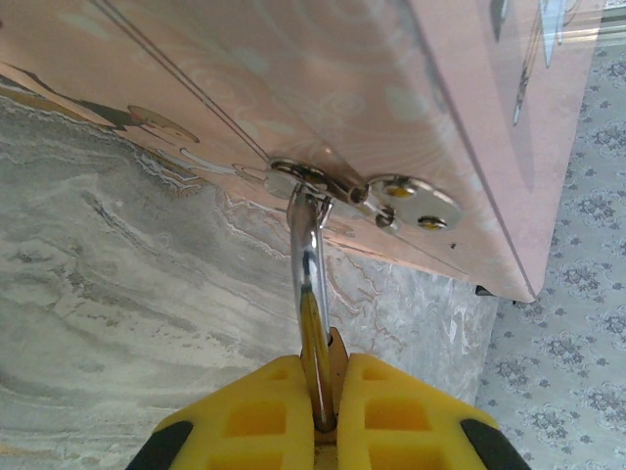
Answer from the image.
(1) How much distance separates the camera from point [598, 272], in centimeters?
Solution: Around 59.0 centimeters.
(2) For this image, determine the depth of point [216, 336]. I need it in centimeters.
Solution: Close to 13.5 centimeters.
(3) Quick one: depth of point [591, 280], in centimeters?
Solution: 59.3 centimeters or so.
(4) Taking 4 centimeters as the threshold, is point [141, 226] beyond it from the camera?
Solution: yes
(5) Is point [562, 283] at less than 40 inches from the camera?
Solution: yes
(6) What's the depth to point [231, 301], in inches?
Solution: Maybe 5.4 inches.
